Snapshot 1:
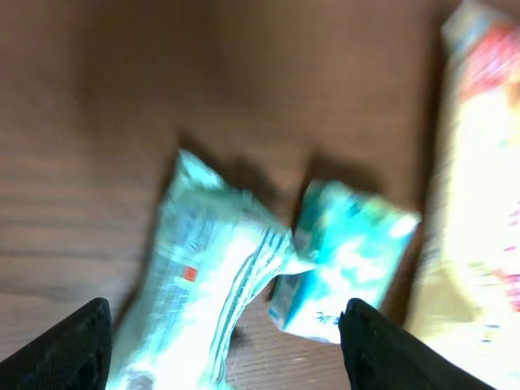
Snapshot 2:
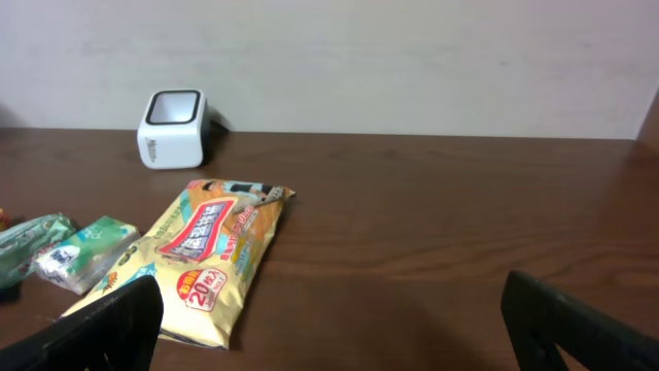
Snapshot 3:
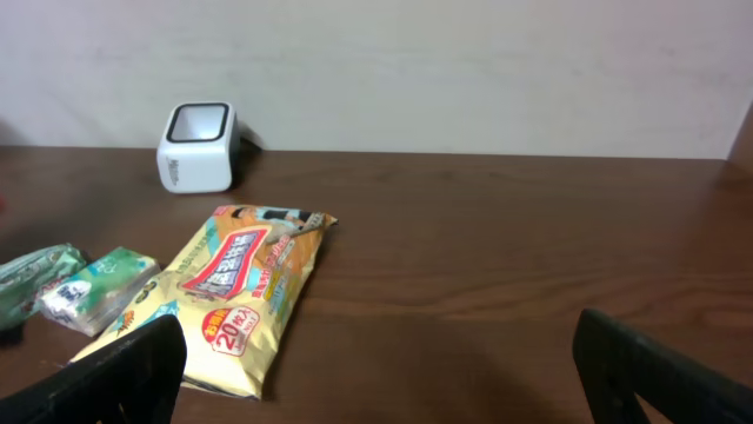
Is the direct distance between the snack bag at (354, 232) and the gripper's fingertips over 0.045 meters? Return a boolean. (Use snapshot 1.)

True

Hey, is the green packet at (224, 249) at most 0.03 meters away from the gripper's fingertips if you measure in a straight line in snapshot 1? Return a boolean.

False

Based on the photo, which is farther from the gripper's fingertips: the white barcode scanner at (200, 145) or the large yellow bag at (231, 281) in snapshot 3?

The white barcode scanner

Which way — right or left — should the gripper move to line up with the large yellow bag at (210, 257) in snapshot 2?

Left

